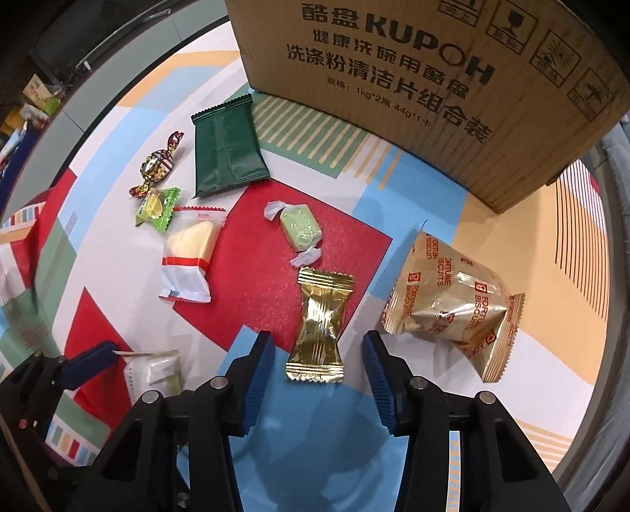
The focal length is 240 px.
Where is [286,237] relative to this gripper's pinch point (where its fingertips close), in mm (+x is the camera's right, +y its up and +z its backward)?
(-20, 56, -9)

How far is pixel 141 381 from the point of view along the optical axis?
0.319 ft

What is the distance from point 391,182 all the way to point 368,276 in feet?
0.212

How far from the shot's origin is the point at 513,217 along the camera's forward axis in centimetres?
14.0

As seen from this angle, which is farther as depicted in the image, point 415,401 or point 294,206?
point 294,206

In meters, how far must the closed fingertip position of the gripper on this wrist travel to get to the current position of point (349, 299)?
0.026

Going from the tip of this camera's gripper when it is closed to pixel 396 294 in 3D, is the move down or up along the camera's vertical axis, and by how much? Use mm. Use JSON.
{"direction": "up", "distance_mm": 26}

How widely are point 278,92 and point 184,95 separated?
123 millimetres

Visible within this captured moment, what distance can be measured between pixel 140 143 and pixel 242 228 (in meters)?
0.168

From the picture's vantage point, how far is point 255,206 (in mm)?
146

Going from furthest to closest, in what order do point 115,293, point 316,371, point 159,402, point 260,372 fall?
point 115,293 > point 316,371 > point 260,372 > point 159,402

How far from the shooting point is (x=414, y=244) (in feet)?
0.407

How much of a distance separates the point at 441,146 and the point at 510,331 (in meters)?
0.118

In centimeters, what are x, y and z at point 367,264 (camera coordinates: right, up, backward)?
(2.8, 0.4, -13.6)

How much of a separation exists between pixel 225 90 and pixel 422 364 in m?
0.279

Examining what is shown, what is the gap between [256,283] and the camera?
0.135 meters

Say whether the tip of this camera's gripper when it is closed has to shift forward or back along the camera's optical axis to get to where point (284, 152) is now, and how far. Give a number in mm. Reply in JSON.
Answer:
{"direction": "forward", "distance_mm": 25}

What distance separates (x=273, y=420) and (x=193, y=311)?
3.16 inches

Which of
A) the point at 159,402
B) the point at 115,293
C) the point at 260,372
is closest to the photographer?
the point at 159,402

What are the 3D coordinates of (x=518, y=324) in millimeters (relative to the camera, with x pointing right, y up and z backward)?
(114, -30, -101)

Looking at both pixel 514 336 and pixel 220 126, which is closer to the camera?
pixel 514 336

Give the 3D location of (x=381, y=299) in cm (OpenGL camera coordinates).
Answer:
(3.5, -1.6, -13.1)

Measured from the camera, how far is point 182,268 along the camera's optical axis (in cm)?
12.6

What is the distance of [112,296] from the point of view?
13.6 cm

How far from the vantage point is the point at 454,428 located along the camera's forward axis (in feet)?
0.205

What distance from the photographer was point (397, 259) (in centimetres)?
13.6

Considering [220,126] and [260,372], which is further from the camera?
[220,126]
